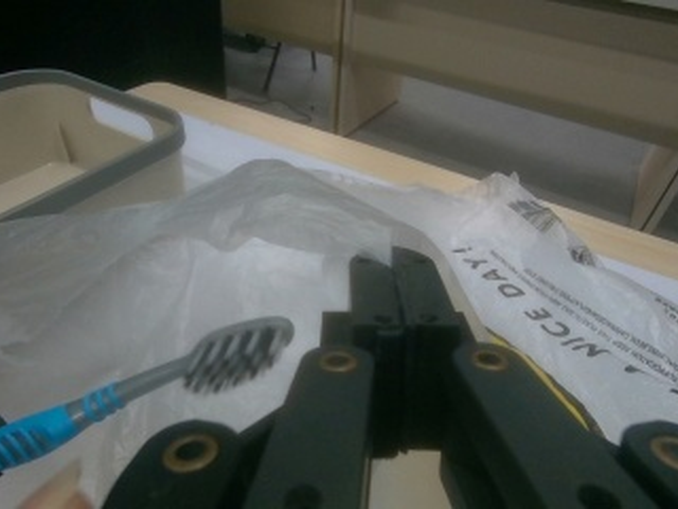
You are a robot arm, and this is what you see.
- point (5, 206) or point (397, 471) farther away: point (5, 206)
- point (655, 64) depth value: 1281 millimetres
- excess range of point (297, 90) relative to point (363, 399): 2257 millimetres
